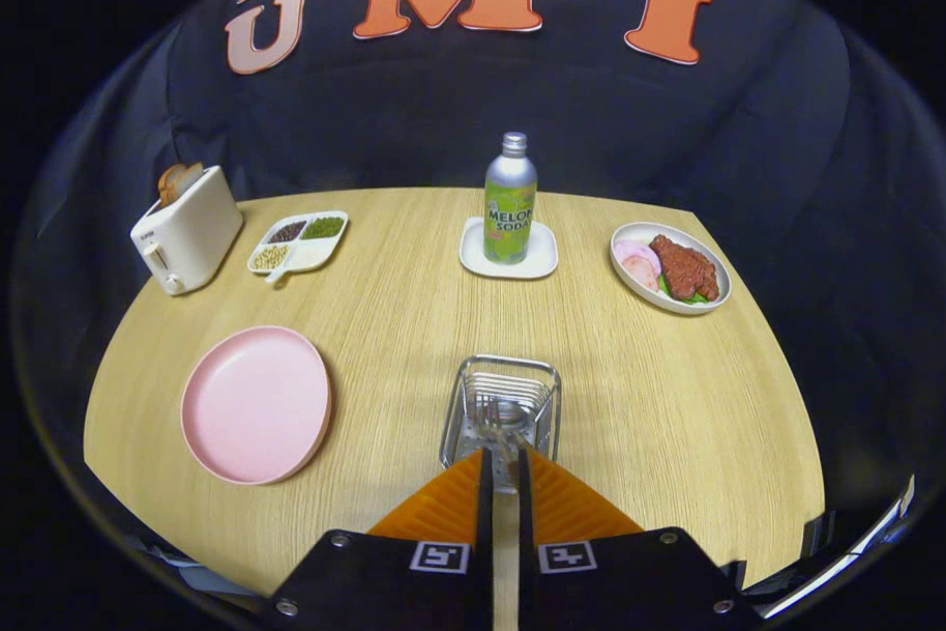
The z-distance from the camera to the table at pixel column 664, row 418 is 30.7 cm.
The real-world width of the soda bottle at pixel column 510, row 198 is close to 5.6 cm.
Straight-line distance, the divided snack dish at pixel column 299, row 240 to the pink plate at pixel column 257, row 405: 31.1 cm.
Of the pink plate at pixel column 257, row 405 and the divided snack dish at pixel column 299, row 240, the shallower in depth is the pink plate.
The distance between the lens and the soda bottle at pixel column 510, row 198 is 35.5 cm.
